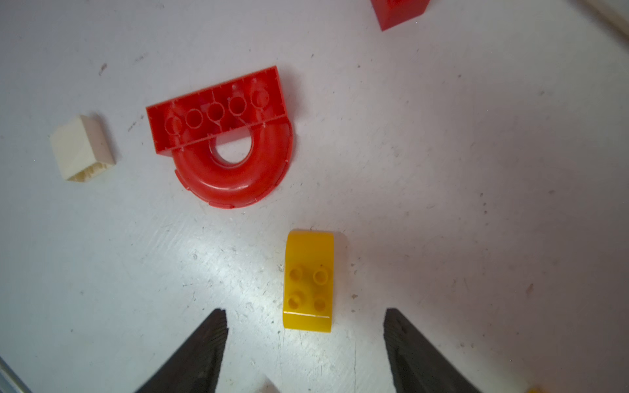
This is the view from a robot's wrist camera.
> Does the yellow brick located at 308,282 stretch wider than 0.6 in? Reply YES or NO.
YES
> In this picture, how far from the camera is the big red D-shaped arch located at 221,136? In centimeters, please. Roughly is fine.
about 16 cm
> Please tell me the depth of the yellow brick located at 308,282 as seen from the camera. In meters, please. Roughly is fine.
about 0.14 m
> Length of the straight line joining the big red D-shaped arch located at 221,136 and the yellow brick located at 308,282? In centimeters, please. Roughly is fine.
about 11 cm
